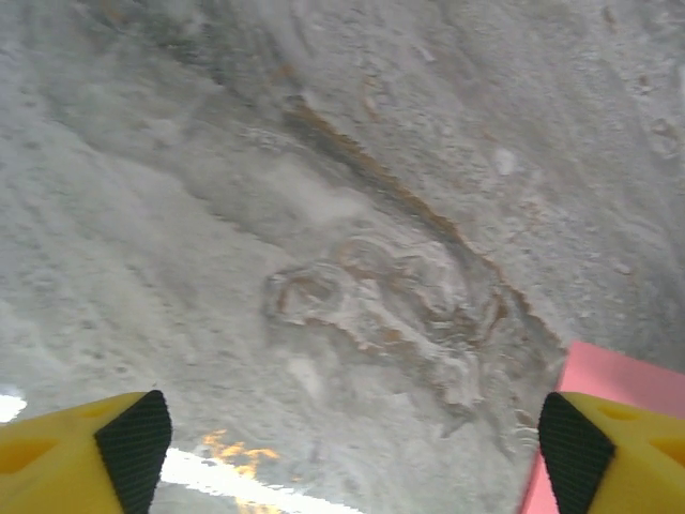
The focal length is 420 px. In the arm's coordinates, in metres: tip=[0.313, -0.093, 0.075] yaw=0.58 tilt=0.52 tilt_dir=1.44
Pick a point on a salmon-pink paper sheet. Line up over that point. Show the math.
Salmon-pink paper sheet: pixel (597, 372)
Going straight down, the gripper lands at: (294, 345)
Error right in the picture ≈ 0.146 m
Error up in the picture ≈ -0.027 m
Picture right, in the arm's axes = (cos(yaw), sin(yaw)) = (cos(0.58), sin(0.58)) = (0.836, 0.548)
Picture up, in the arm's axes = (-sin(yaw), cos(yaw)) = (-0.548, 0.836)
Move = error right · picture right + error up · picture up = 0.146 · (0.836, 0.548) + (-0.027) · (-0.548, 0.836) = (0.137, 0.057) m
Target = tip + move = (0.313, -0.093) + (0.137, 0.057) = (0.450, -0.036) m
Length of the move = √(0.137² + 0.057²) = 0.148 m
Lined up already (within 0.02 m)? 0.148 ≥ 0.02, so no
